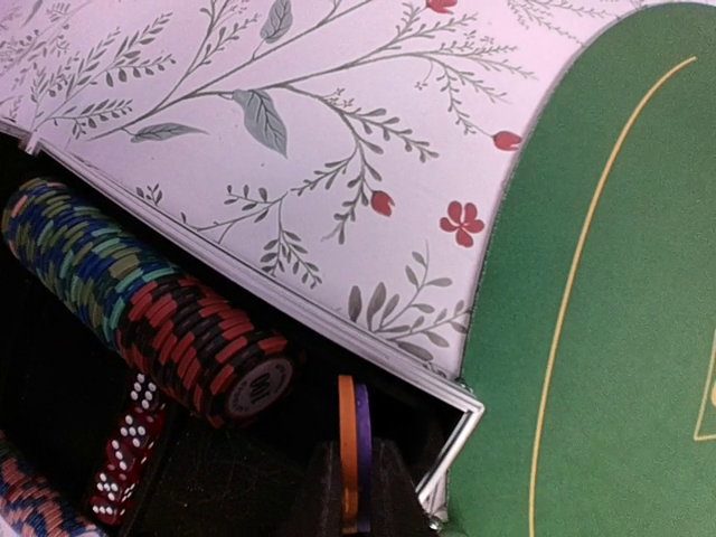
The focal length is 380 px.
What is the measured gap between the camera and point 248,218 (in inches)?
5.72

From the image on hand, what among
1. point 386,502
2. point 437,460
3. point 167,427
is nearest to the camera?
point 386,502

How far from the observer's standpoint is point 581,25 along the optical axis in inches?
5.41

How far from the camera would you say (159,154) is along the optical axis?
0.495 ft

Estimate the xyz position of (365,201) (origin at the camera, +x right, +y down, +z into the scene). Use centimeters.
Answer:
(0.4, -2.3, 14.2)

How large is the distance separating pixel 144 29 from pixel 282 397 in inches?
7.75

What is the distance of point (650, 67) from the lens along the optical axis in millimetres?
132

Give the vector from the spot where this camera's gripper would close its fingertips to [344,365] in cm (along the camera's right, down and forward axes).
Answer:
(-0.4, -2.2, 1.6)

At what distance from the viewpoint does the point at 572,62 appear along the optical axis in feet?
0.449

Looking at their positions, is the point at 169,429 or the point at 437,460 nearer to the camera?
the point at 437,460

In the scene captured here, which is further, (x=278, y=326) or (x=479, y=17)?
(x=479, y=17)

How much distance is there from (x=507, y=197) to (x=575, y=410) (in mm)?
90

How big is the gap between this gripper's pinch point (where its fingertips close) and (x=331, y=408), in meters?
0.038

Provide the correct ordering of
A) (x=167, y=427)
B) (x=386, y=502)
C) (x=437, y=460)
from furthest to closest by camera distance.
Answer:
(x=167, y=427)
(x=437, y=460)
(x=386, y=502)

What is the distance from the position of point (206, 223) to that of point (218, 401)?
75 millimetres

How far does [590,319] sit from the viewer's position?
0.426ft

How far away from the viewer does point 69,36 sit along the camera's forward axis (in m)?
0.164

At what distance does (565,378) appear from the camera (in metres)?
0.130

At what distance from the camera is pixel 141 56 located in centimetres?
15.6

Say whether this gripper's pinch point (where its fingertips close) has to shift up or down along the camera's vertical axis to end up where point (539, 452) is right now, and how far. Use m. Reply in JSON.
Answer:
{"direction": "down", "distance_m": 0.024}

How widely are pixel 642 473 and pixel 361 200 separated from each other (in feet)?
0.585

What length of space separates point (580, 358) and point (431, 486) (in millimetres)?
77

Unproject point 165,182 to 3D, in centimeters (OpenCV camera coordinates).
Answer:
(-8.3, -3.5, 15.0)

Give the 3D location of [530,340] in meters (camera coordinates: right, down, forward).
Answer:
(0.066, 0.029, 0.132)

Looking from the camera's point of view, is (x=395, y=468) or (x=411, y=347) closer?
(x=395, y=468)

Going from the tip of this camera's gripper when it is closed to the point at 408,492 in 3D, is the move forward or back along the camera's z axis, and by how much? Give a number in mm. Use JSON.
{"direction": "back", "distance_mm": 27}

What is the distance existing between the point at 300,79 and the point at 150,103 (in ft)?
0.246
